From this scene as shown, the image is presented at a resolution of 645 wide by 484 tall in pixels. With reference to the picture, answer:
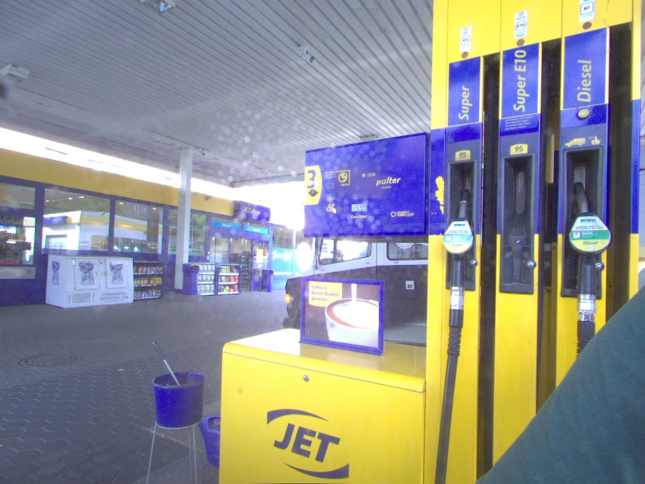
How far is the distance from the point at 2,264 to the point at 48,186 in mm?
2072

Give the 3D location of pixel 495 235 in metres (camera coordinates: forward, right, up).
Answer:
(1.15, 0.48, 0.02)

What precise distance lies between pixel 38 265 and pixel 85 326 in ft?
10.5

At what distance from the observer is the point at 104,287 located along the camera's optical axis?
32.0 feet

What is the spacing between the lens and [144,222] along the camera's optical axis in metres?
17.5

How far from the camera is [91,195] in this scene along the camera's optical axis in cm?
1102

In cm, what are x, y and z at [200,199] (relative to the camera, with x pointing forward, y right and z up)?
(1372, -435, 143)

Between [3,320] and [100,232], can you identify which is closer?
[3,320]

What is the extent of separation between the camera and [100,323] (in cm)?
777

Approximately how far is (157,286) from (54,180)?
4112mm

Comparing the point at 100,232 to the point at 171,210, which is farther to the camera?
the point at 100,232

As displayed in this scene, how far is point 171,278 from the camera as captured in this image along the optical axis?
12753 millimetres

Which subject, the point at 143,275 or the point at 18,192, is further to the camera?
the point at 143,275

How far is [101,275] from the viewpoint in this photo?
9737 millimetres

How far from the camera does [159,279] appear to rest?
464 inches

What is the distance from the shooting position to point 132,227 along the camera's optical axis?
54.0ft

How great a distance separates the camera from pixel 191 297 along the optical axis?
11.6m

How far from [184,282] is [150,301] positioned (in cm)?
129

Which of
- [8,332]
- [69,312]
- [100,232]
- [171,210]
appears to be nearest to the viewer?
[8,332]

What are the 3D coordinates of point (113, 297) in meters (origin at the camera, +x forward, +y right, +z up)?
(9.97, -5.48, -1.38)

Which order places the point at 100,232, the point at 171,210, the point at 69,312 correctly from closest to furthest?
1. the point at 69,312
2. the point at 171,210
3. the point at 100,232

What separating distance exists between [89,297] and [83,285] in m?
0.35

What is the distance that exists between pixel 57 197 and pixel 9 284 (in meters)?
3.62
